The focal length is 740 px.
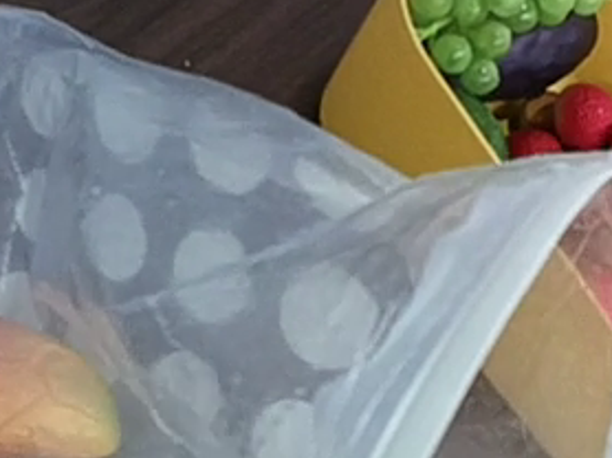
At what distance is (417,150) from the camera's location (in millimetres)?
295

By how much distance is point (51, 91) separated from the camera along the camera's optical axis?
26.0 centimetres

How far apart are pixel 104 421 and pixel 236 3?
23.5 cm

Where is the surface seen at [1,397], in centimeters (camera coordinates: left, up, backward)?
(10.2, -5.7, -23.0)

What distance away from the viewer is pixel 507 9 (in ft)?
1.02

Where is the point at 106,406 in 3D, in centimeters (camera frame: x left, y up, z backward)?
(6.7, -6.0, -24.0)

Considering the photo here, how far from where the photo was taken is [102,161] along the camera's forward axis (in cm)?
25.4

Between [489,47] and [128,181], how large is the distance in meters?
0.17

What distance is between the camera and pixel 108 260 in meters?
0.25

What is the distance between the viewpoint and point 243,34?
1.231 feet

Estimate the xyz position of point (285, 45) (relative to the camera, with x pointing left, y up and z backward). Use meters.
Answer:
(0.011, 0.097, -0.383)

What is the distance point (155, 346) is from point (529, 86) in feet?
0.81

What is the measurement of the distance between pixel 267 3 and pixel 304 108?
0.214ft

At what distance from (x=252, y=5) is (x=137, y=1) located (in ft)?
0.20

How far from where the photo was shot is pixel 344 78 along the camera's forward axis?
0.33 m

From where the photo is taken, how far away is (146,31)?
0.35 m

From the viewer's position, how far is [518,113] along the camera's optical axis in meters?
0.40

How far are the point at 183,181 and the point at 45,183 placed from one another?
0.181 ft
